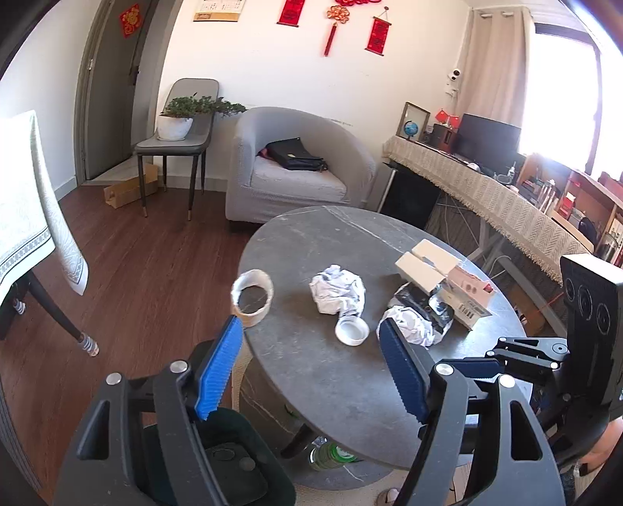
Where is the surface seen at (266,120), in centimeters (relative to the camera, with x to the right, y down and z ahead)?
(-25.1, -80.6, 122.7)

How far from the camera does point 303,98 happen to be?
1342 mm

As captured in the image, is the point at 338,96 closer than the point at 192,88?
No

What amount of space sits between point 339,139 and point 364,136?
0.43 metres

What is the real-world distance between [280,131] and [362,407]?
1499mm

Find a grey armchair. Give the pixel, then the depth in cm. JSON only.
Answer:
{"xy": [297, 185], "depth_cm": 108.3}

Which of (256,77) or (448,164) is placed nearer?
(448,164)

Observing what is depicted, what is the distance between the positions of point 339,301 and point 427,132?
189.5 centimetres

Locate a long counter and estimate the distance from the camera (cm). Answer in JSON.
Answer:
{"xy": [486, 202], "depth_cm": 82.9}

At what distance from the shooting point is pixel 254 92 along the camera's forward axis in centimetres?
126.2

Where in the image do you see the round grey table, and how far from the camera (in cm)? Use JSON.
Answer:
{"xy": [343, 373], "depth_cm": 18.3}

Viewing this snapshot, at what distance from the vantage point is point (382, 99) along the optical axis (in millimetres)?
1394

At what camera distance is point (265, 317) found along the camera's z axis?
0.704 feet

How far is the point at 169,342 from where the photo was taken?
649 millimetres

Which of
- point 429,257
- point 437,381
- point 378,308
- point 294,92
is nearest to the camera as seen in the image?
point 437,381

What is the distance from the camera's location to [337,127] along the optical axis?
1319 millimetres

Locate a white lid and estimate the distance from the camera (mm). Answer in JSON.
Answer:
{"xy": [352, 330], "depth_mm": 222}

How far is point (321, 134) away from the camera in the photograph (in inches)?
53.00

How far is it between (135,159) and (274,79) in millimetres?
1776

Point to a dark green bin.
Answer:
(234, 463)

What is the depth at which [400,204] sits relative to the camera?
1.63 metres

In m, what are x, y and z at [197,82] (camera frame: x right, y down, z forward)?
(-0.719, -1.125, 1.101)

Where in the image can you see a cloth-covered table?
[27, 218]
